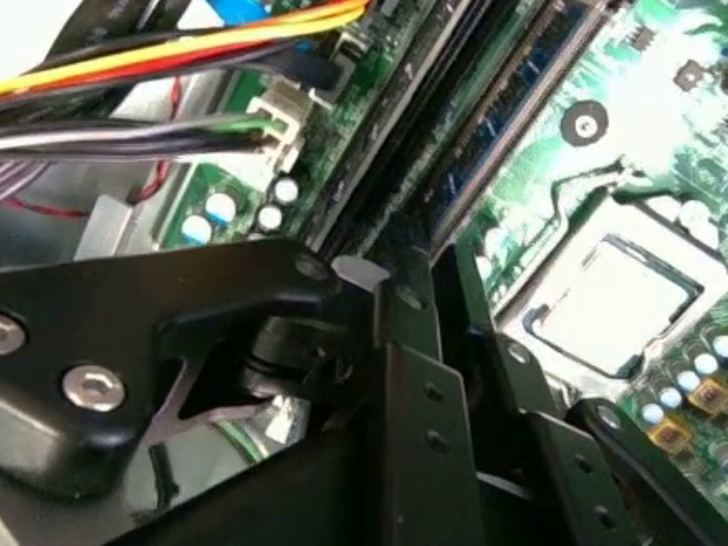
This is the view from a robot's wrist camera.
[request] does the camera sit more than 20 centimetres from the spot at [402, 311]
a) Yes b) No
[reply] b)
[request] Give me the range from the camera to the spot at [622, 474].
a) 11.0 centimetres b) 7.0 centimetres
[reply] a)
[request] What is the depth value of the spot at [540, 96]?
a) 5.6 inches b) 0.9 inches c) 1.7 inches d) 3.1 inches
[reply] a)
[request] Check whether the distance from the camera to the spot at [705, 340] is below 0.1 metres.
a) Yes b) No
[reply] b)
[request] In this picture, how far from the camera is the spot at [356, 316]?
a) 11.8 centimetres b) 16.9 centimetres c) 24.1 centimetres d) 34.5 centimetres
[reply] a)
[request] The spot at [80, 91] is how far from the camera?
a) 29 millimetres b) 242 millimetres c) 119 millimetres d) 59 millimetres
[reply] c)
